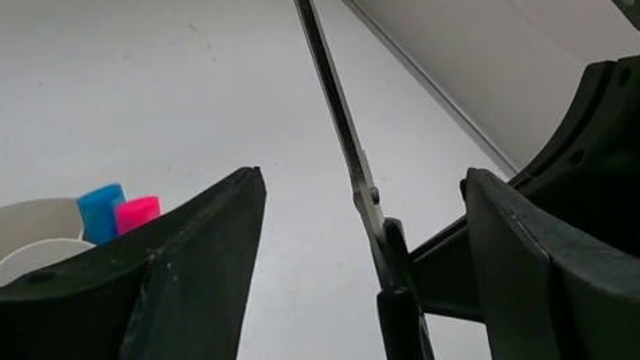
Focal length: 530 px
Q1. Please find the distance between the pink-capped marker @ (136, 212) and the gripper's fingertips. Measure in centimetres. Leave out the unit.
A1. 20.8

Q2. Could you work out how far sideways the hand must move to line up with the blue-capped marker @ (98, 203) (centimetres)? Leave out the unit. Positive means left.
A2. +15.8

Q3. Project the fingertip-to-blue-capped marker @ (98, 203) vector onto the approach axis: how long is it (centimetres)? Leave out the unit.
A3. 7.1

